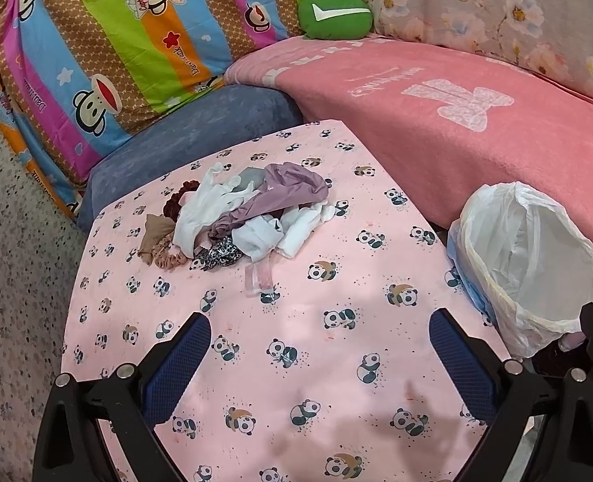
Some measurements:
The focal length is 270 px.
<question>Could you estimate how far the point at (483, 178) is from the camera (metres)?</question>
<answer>0.376m.</answer>
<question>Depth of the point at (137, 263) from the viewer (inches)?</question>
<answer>16.1in.</answer>
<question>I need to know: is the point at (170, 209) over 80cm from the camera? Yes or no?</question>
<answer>No.</answer>
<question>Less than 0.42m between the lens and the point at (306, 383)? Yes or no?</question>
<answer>Yes.</answer>
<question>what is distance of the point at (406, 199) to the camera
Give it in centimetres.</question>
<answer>36.8cm.</answer>
